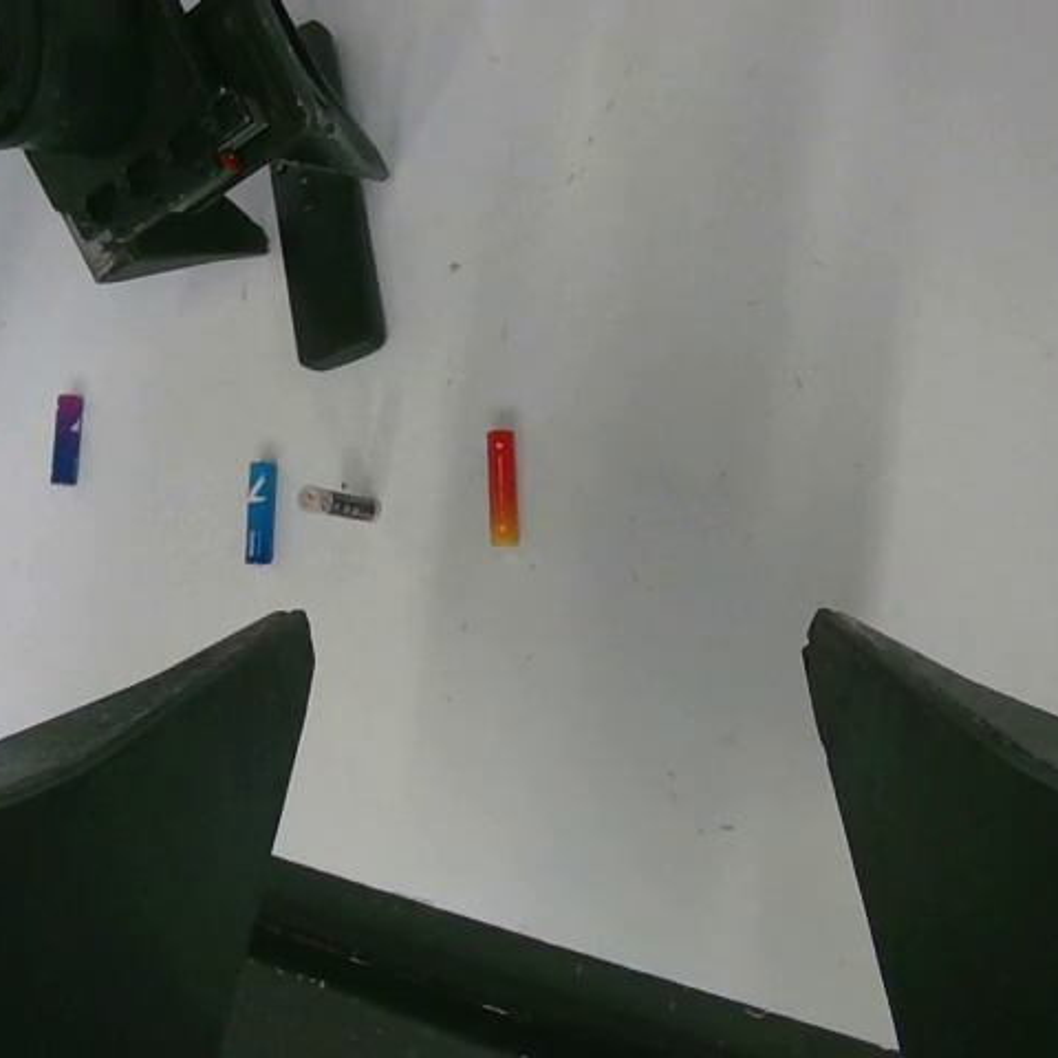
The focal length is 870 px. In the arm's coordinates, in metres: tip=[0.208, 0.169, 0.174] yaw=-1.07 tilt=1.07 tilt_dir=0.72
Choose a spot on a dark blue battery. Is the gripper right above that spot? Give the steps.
Dark blue battery: at (261, 472)
Spot straight below the gripper: (736, 643)
Offset right in the image ≈ -0.194 m
Offset up in the image ≈ 0.073 m
Image right, in the arm's axes = (cos(yaw), sin(yaw)) = (cos(-1.07), sin(-1.07)) = (0.480, -0.877)
Image up, in the arm's axes = (-sin(yaw), cos(yaw)) = (0.877, 0.480)
Move = offset right × image right + offset up × image up = -0.194 × (0.480, -0.877) + 0.073 × (0.877, 0.480) = (-0.029, 0.205) m
New position = tip + move = (0.208, 0.169) + (-0.029, 0.205) = (0.179, 0.374) m
Distance to move = √((-0.029)² + 0.205²) = 0.207 m
Lined up (within 0.02 m)? 0.207 ≥ 0.02, so no
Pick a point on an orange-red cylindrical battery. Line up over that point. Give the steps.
Orange-red cylindrical battery: at (501, 439)
Spot straight below the gripper: (736, 643)
Offset right in the image ≈ -0.083 m
Offset up in the image ≈ 0.076 m
Image right, in the arm's axes = (cos(yaw), sin(yaw)) = (cos(-1.07), sin(-1.07)) = (0.480, -0.877)
Image up, in the arm's axes = (-sin(yaw), cos(yaw)) = (0.877, 0.480)
Move = offset right × image right + offset up × image up = -0.083 × (0.480, -0.877) + 0.076 × (0.877, 0.480) = (0.027, 0.109) m
New position = tip + move = (0.208, 0.169) + (0.027, 0.109) = (0.235, 0.278) m
Distance to move = √(0.027² + 0.109²) = 0.112 m
Already lined up (within 0.02 m)? 0.112 ≥ 0.02, so no
